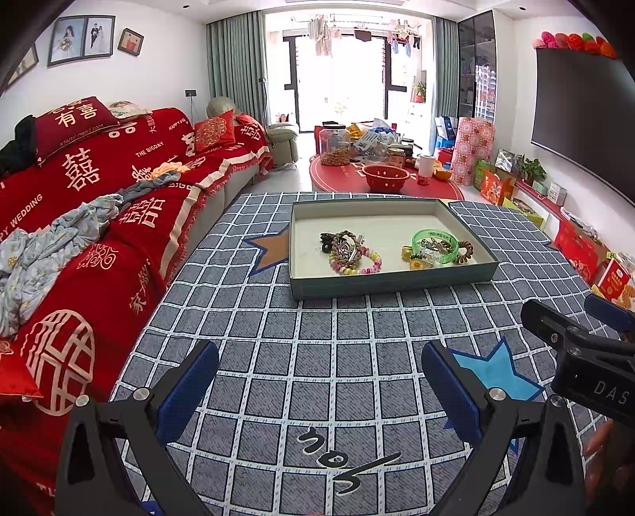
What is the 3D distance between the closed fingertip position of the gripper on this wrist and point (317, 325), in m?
0.131

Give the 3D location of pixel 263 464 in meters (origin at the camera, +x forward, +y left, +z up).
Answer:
(0.146, 0.045, -0.153)

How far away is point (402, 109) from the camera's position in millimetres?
3787

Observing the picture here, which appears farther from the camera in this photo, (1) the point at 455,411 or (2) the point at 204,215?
(2) the point at 204,215

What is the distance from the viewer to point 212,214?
128.3 cm

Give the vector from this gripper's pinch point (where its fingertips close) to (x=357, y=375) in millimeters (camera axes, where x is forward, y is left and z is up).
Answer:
(81, -34, -61)

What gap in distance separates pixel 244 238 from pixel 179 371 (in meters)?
0.351

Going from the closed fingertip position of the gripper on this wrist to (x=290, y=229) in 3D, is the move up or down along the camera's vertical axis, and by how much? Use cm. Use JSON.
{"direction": "up", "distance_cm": 9.7}

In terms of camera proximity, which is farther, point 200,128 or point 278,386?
point 200,128

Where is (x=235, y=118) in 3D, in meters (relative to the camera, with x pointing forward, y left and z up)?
(2.177, 0.924, 1.668)

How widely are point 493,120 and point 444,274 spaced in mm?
2772

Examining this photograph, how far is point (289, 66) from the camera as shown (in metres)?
3.336

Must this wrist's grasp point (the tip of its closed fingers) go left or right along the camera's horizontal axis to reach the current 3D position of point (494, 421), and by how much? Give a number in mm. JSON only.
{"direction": "right", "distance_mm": 51}

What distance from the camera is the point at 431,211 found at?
44.9 centimetres

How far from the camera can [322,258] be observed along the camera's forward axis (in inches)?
13.67

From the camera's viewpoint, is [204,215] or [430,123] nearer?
[204,215]

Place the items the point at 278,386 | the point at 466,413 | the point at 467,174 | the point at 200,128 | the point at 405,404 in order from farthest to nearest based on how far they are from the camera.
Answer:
the point at 467,174 → the point at 200,128 → the point at 278,386 → the point at 405,404 → the point at 466,413

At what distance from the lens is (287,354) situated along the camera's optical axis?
23.2 cm

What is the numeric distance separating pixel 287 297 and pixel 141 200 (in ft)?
3.486

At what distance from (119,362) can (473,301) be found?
0.908 metres

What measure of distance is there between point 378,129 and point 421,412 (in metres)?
1.495

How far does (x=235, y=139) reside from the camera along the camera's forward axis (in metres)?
1.827

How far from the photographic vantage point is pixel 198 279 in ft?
1.072

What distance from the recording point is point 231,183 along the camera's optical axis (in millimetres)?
1521

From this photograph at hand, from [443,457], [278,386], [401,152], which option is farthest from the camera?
[401,152]

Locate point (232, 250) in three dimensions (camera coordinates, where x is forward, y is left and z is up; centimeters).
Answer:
(38.0, 14.3, 3.5)

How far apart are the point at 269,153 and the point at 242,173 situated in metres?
0.747
